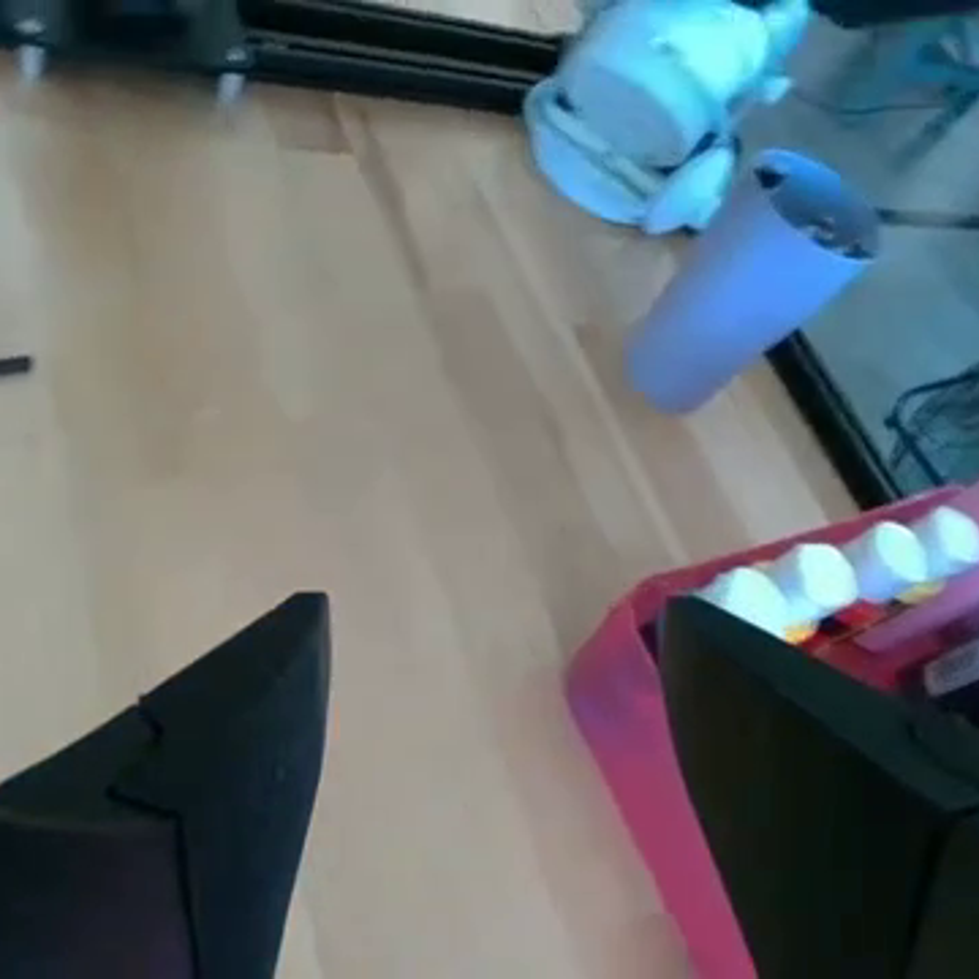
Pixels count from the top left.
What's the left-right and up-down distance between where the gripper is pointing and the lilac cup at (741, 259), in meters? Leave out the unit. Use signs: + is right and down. 0.141, -0.007
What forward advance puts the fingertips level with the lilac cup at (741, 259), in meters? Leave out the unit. 0.338
